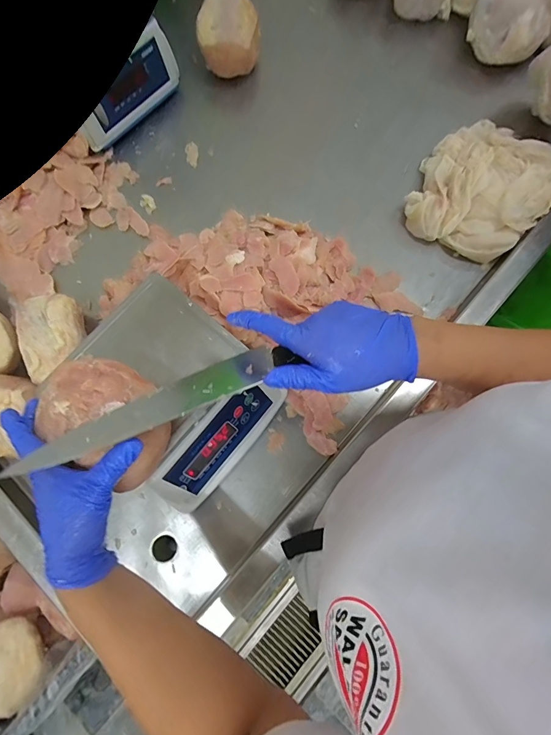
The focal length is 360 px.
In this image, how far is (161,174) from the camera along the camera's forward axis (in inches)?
26.54

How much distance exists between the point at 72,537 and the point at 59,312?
356 mm

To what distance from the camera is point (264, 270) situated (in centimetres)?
57.4

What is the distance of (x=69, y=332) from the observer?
1.673 feet

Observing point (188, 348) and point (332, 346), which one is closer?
point (332, 346)

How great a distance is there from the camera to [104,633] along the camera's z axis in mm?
285

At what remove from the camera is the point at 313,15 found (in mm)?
810

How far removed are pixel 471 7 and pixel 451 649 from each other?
110.1 centimetres

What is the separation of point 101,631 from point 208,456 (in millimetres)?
224

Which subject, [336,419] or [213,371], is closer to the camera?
[213,371]

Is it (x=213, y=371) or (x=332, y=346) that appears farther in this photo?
(x=213, y=371)

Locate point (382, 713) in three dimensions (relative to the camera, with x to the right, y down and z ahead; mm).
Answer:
(51, 168, 181)

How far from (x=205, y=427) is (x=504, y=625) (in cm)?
33.4

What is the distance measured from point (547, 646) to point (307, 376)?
214 mm

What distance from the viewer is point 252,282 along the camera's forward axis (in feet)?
1.801

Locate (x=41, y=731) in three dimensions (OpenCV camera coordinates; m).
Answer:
(-0.753, 1.164, 1.142)

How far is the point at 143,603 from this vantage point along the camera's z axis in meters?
0.312

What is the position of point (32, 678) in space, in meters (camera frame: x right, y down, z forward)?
(-0.423, 0.538, 0.617)

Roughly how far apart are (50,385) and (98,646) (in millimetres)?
229

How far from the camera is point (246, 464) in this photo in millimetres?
549

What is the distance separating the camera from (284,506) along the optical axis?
20.91 inches

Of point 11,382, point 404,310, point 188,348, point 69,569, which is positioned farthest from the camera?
point 404,310

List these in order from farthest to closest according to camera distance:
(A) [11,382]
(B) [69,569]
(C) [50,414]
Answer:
(A) [11,382] → (C) [50,414] → (B) [69,569]
